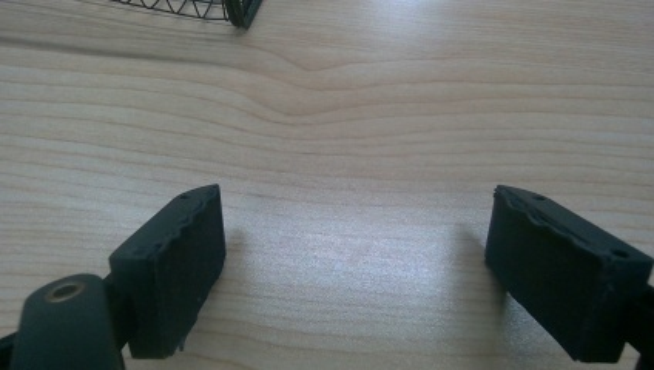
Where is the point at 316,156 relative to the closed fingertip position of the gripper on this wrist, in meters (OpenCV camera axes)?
(-0.012, -0.019, 0.006)

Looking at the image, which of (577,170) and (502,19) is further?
(502,19)

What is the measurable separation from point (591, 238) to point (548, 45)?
12.2cm

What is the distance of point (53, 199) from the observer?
111mm

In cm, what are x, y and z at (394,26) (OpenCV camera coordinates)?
(3.1, -7.2, 15.2)

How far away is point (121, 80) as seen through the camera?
0.14 m

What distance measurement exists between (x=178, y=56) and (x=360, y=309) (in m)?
0.13

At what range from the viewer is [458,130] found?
0.12m

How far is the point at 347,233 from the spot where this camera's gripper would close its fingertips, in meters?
0.01

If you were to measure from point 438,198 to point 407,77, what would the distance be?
55 mm

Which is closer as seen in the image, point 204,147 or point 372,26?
point 204,147

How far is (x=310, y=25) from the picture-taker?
0.15 meters

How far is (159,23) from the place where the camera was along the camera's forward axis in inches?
6.04

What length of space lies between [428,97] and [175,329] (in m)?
0.12

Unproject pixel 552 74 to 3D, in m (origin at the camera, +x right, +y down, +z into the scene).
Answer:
(0.094, -0.046, 0.137)

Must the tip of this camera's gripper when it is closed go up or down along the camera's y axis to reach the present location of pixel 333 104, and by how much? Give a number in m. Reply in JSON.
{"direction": "up", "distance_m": 0.040}

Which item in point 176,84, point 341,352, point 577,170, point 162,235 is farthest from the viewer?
point 176,84

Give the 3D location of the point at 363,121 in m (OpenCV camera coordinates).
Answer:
(0.014, -0.024, 0.126)

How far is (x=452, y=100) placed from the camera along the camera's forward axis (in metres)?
0.13

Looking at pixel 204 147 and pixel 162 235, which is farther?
pixel 204 147

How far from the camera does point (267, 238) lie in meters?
0.10

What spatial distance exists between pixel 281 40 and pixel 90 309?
0.13 metres

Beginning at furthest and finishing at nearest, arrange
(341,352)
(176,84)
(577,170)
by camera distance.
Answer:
(176,84), (577,170), (341,352)

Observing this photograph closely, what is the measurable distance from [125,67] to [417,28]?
12.8cm

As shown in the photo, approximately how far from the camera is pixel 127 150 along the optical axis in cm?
12.0

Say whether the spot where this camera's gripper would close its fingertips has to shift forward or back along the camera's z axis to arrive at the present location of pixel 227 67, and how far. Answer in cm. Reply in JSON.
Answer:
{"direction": "forward", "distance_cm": 2.7}

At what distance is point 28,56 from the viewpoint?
0.471ft
